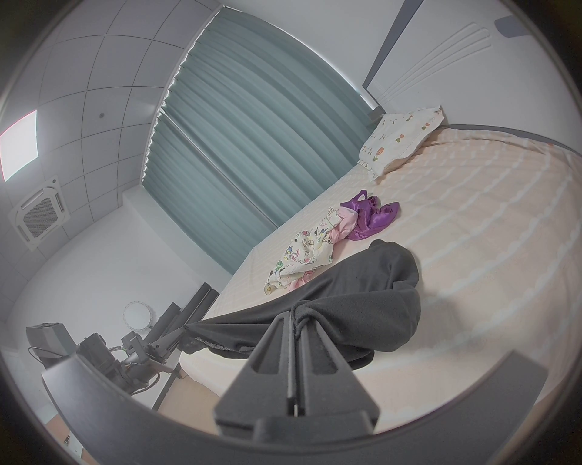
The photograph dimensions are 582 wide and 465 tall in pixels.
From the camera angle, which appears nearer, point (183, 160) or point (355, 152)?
point (355, 152)

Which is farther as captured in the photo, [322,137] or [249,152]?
[249,152]

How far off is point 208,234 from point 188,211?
0.532m

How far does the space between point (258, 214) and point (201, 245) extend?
1549 millimetres

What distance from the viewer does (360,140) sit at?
133.2cm

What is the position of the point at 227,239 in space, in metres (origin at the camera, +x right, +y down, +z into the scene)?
(-1.043, 0.101, 2.490)

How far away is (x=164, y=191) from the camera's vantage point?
229.4 cm

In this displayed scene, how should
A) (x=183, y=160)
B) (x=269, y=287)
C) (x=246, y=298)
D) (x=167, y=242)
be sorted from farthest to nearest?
(x=167, y=242) → (x=183, y=160) → (x=246, y=298) → (x=269, y=287)

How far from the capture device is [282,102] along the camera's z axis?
128.8 cm

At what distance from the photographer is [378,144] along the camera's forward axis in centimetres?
73.1

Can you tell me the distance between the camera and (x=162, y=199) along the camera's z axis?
2406 mm

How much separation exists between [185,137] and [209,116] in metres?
0.514

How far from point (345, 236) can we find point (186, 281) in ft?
9.913

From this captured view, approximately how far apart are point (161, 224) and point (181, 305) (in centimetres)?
152.1

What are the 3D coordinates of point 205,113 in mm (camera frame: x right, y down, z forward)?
(-1038, -1459, 1465)

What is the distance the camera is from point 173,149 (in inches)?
71.43

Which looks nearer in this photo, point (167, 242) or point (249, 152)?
point (249, 152)

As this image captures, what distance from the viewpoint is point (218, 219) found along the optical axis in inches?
91.06

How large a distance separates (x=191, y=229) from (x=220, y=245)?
0.656 metres

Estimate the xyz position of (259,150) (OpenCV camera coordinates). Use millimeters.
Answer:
(-353, -924, 1616)

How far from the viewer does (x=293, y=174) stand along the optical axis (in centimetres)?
168.5

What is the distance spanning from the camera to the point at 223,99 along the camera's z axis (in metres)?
1.346

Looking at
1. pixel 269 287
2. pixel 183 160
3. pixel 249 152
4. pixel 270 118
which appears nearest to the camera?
pixel 269 287
